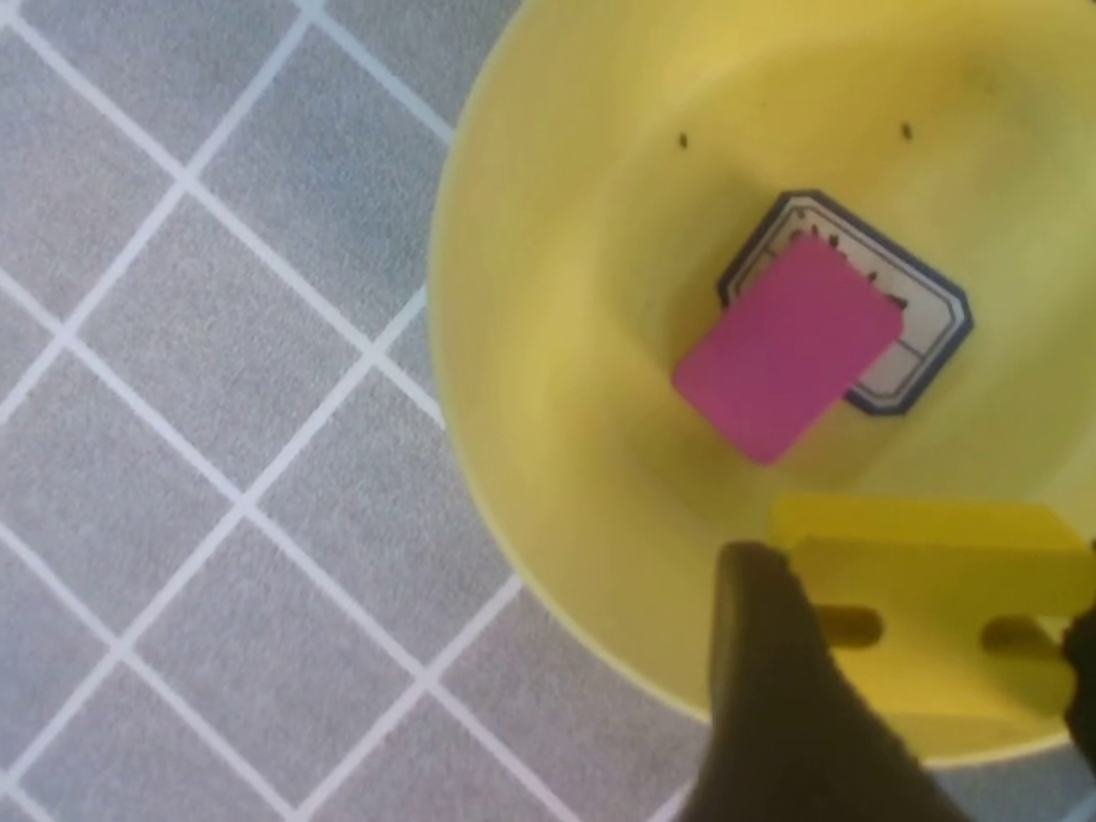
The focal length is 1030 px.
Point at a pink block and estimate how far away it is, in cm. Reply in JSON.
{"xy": [788, 350], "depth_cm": 16.5}
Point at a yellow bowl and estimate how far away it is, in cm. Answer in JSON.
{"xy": [548, 310], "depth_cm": 17.1}
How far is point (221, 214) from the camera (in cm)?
19.4
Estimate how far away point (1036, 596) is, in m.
0.114
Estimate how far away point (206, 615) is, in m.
0.202
